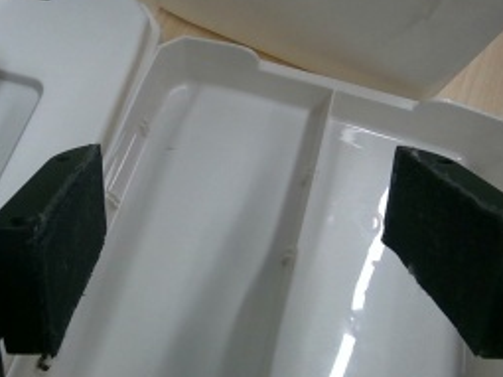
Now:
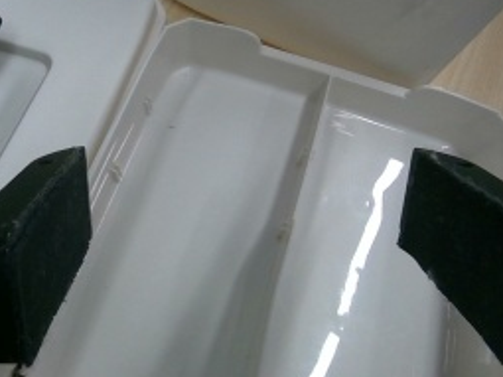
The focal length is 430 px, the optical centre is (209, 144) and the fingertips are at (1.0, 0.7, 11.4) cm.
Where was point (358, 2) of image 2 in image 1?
[360, 15]
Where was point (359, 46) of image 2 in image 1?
[363, 58]
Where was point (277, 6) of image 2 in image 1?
[275, 19]
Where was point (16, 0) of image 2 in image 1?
[5, 24]
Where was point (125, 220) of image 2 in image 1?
[125, 247]
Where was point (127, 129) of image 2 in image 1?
[123, 154]
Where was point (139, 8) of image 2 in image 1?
[131, 27]
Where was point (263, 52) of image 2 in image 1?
[262, 68]
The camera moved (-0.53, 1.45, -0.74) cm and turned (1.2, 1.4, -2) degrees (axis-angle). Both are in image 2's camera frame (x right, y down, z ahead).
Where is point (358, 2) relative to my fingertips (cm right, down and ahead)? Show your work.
In image 1: (360, 15)
Lens distortion: small
With the camera's turn undone = (360, 15) rotated by (-1.2, -1.4, 2) degrees = (352, 31)
Shift in y = 31 - 2 = 29 px
Pixels from centre = 31 - 144 = -113 px
Depth = (focal length * move down - pixels from centre * move ahead) / shift = (430 * 1.45 - (-113) * (-0.74)) / 29 = (623.5 - 83.62) / 29 = 539.88 / 29 = 18.6 cm
Right of the camera = (x - centre x) * depth / focal length = (358 - 209) * 18.6 / 430 = 6.4 cm
Down from the camera = (y - centre y) * depth / focal length = (2 - 144) * 18.6 / 430 = -6.1 cm
From the fingertips = (right, down, depth) - fingertips = (6.4, -6.1, 18.6) - (1.0, 0.7, 11.4) = (5.4, -6.8, 7.2) cm
Would closing now pinch that exact spot? no
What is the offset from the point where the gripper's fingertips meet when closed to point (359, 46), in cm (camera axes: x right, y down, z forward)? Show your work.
In image 1: (363, 58)
Lens distortion: small
With the camera's turn undone = (363, 58) rotated by (-1.2, -1.4, 2) degrees = (353, 73)
Shift in y = 73 - 46 = 27 px
Pixels from centre = 73 - 144 = -71 px
Depth = (focal length * move down - pixels from centre * move ahead) / shift = (430 * 1.45 - (-71) * (-0.74)) / 27 = (623.5 - 52.54) / 27 = 570.96 / 27 = 21.1 cm
Right of the camera = (x - centre x) * depth / focal length = (359 - 209) * 21.1 / 430 = 7.4 cm
Down from the camera = (y - centre y) * depth / focal length = (46 - 144) * 21.1 / 430 = -4.8 cm
From the fingertips = (right, down, depth) - fingertips = (7.4, -4.8, 21.1) - (1.0, 0.7, 11.4) = (6.4, -5.5, 9.7) cm
Would closing now pinch that exact spot? no
